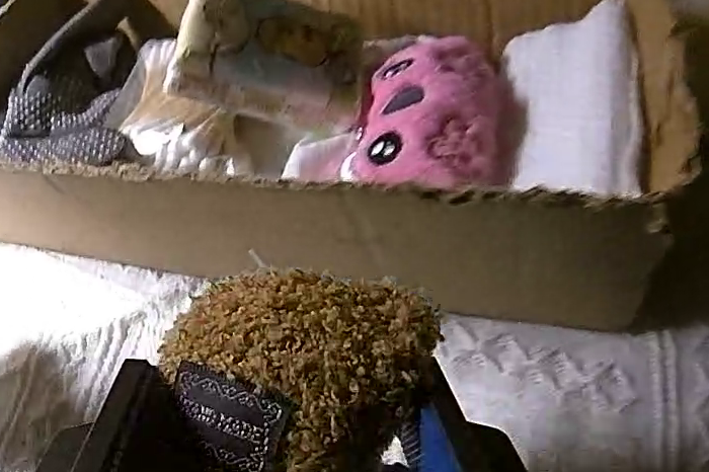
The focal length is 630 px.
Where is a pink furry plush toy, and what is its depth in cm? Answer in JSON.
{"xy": [436, 120], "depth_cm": 18.2}
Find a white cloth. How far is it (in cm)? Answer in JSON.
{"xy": [570, 74], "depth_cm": 18.1}
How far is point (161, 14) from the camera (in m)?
0.281
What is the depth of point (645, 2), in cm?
16.3
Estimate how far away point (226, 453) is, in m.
0.104
